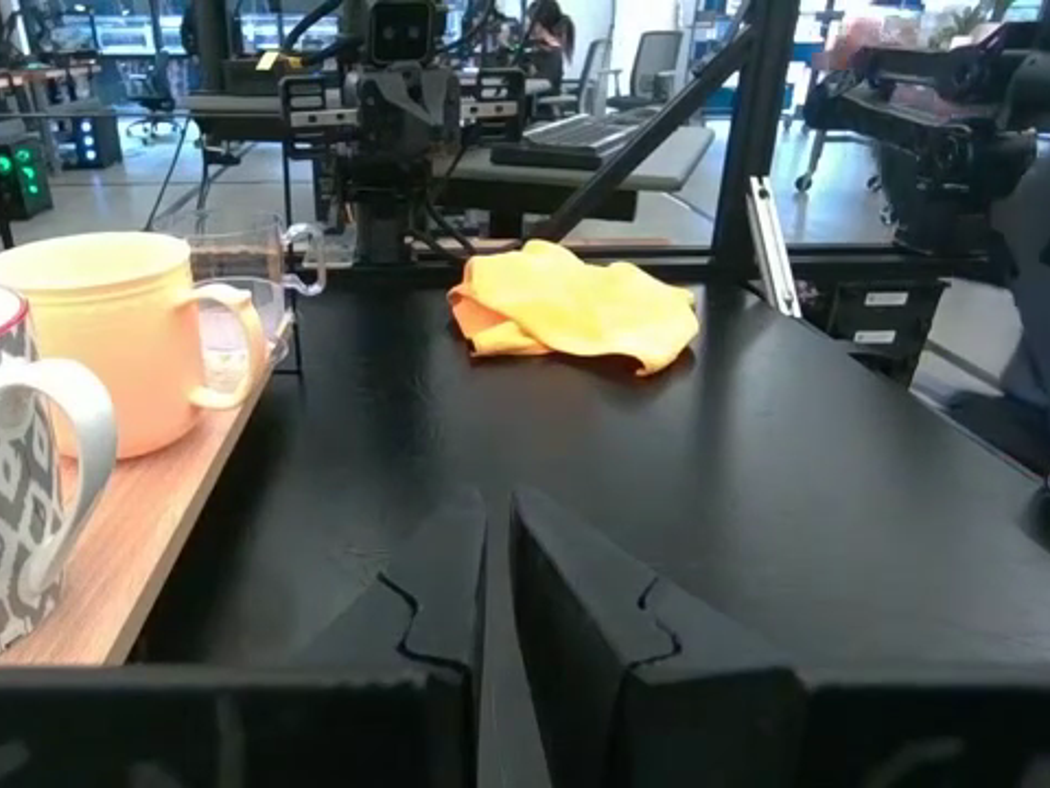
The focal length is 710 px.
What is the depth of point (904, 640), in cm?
29.1
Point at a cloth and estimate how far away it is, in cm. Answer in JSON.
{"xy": [541, 303], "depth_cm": 57.9}
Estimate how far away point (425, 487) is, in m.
0.393
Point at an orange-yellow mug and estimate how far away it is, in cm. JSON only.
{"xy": [103, 283], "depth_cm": 27.4}
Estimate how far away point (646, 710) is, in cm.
6.1
